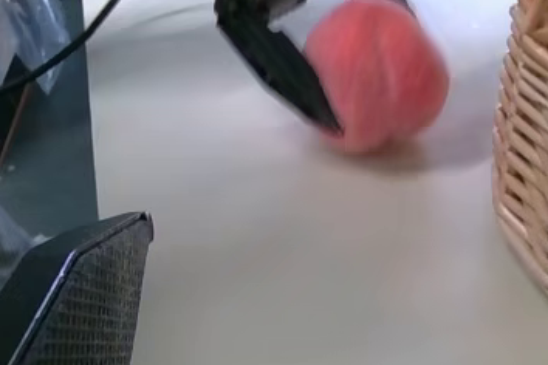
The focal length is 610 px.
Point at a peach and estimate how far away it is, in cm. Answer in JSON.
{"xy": [378, 71], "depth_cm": 24.7}
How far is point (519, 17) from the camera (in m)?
0.199
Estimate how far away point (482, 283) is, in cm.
23.2
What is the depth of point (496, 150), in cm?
23.6
